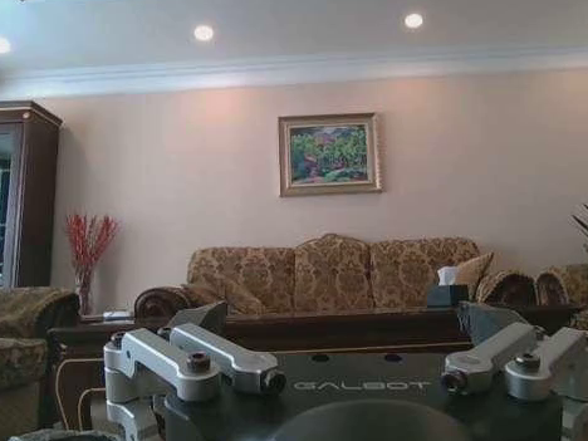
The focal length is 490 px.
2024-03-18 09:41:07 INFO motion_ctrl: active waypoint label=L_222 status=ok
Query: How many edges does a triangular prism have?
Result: Nine edges
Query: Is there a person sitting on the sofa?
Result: No, the sofa is empty.
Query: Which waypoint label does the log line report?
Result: L_222
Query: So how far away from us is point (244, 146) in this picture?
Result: Approximately 3.86 meters
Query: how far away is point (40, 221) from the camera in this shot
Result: Approximately 3.71 meters
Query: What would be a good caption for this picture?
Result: A robot in an ornate living room
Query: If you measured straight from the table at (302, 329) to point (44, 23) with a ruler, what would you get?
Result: Approximately 3.06 meters
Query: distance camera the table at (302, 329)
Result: Approximately 1.53 meters
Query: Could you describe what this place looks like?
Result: It looks like a living room with a patterned, ornate sofa against a pale wall and a framed colorful painting hanging above it. Dark wooden furniture, a vase of red branches and a tissue box are also in view. In the foreground are silver robotic parts and a black surface marked GALBOT.
